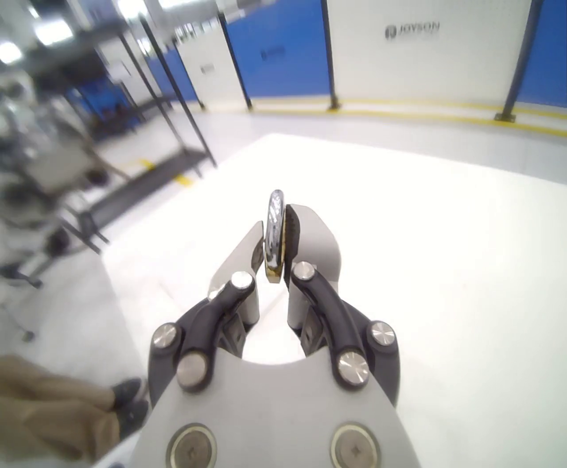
Compute the depth of the padlock at (273,239) in camera coordinates. Answer in a sentence. The image puts the padlock at (273,239) at a depth of 0.103 m.
Can you estimate how far the spot at (329,106) is from the spot at (219,303)? Answer in a sentence. The spot at (329,106) lies at a distance from the spot at (219,303) of about 2.595 m.
The spot at (219,303) or the spot at (474,81), which one's closer? Answer in a sentence. Measured from the camera, the closer of the spot at (474,81) and the spot at (219,303) is the spot at (219,303).
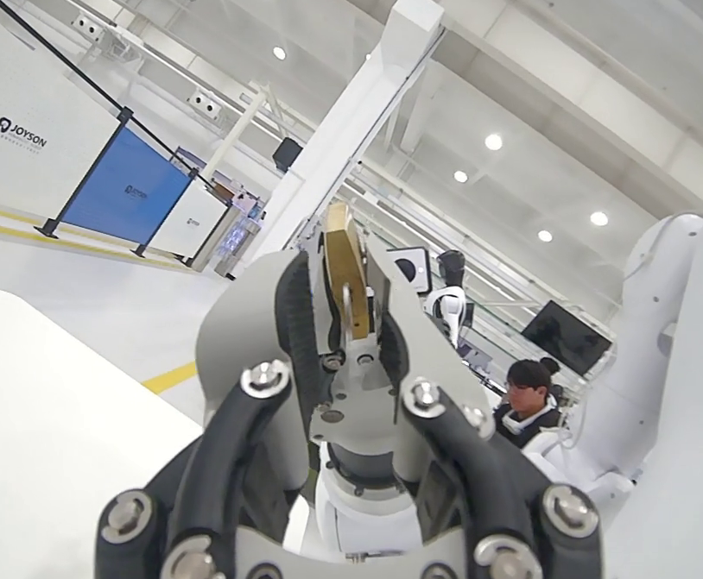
Compute the depth of the spot at (503,346) in camera coordinates. Answer in a sentence. The image puts the spot at (503,346) at a depth of 5.666 m.
Can you estimate how far the spot at (107,232) is from the spot at (209,508)? Answer in a sentence. The spot at (107,232) lies at a distance from the spot at (209,508) of about 4.438 m.
The spot at (209,508) or the spot at (107,232), which one's closer? Answer in a sentence. Measured from the camera, the closer of the spot at (107,232) and the spot at (209,508) is the spot at (209,508).
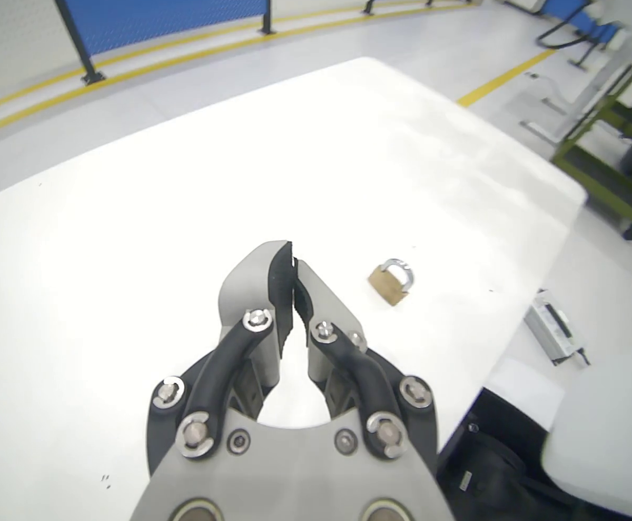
Compute the depth of the padlock at (392,284) in camera coordinates. Answer in a sentence. The image puts the padlock at (392,284) at a depth of 0.276 m.
Can you estimate how far the spot at (220,392) is from the padlock at (392,284)? Answer in a sentence. The spot at (220,392) lies at a distance from the padlock at (392,284) of about 0.237 m.
The spot at (220,392) or the spot at (483,88), which one's closer? Answer in a sentence. Measured from the camera, the closer of the spot at (483,88) and the spot at (220,392) is the spot at (220,392).
